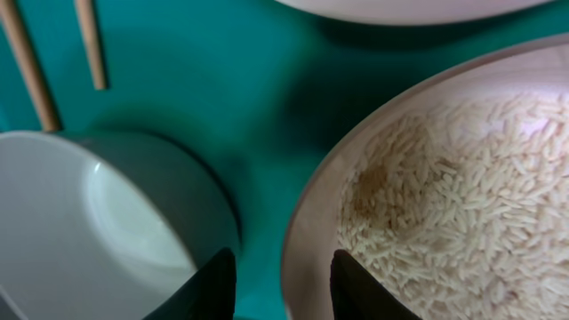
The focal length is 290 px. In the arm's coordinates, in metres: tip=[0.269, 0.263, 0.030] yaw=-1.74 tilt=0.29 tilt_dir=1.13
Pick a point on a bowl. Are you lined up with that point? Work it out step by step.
Bowl: pixel (526, 68)
Spot straight below the gripper: (304, 210)
Gap right in the picture ≈ 0.061 m
Gap up in the picture ≈ 0.062 m
Picture right, in the arm's axes = (cos(yaw), sin(yaw)) = (cos(-1.74), sin(-1.74)) = (-0.168, -0.986)
Picture up, in the arm's axes = (-sin(yaw), cos(yaw)) = (0.986, -0.168)
Move = gap right · picture right + gap up · picture up = 0.061 · (-0.168, -0.986) + 0.062 · (0.986, -0.168) = (0.051, -0.071) m
Goal = tip + move = (0.269, 0.263) + (0.051, -0.071) = (0.320, 0.192) m
Length of the move = √(0.051² + (-0.071)²) = 0.087 m
Lined up (within 0.02 m)? 0.087 ≥ 0.02, so no
